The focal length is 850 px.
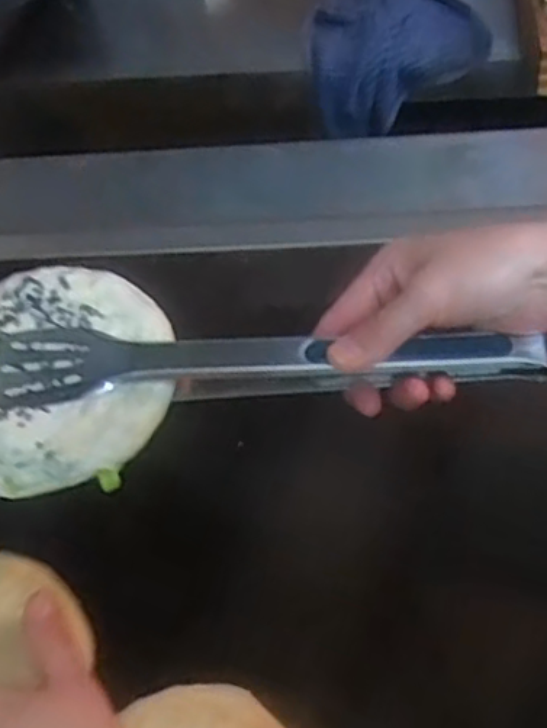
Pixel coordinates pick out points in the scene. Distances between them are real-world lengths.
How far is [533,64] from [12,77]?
58.3 cm

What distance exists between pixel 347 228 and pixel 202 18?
0.597 metres

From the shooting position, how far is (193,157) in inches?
25.95

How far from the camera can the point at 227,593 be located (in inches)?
18.30

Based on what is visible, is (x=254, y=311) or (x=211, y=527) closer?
(x=211, y=527)

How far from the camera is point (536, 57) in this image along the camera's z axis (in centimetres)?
81.8

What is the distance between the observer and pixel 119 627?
0.462 m

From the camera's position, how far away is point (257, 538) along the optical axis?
47.8 cm

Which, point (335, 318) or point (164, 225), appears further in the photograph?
point (164, 225)

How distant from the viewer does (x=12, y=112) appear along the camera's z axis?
41.47 inches

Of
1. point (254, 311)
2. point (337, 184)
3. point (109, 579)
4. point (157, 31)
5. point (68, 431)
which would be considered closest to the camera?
point (68, 431)

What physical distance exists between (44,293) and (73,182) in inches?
9.47

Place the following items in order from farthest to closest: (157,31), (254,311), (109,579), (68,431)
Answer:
(157,31)
(254,311)
(109,579)
(68,431)

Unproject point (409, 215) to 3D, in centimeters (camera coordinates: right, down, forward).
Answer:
(9.7, -10.6, 59.6)

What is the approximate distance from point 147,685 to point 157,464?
12.5cm

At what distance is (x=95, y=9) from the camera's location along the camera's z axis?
3.753 ft

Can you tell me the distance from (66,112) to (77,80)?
44 mm

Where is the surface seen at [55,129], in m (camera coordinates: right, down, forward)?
(-0.261, -0.285, 1.071)

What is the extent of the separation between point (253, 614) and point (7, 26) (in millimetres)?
769

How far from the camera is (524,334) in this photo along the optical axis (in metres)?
0.408

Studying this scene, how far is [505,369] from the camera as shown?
41.3 centimetres

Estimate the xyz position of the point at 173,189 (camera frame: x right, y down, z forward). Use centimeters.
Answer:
(-7.3, -13.0, 64.3)

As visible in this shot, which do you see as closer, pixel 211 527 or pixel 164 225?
pixel 211 527
